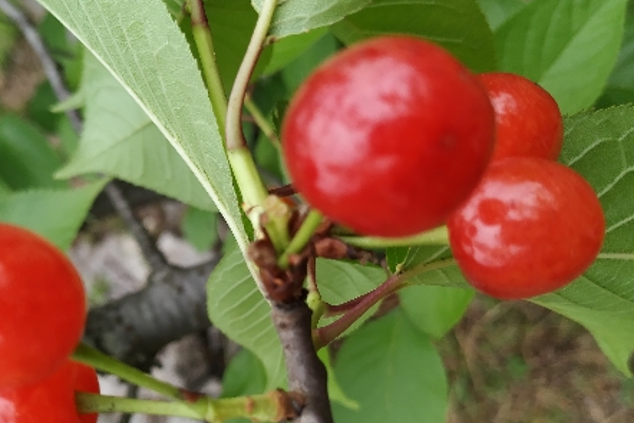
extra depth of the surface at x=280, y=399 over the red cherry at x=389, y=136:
1.5 in
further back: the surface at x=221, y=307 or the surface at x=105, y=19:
The surface at x=221, y=307
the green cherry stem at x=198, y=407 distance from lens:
4.7 in
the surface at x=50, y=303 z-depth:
4.0 in
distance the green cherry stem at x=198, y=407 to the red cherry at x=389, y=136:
2.1 in
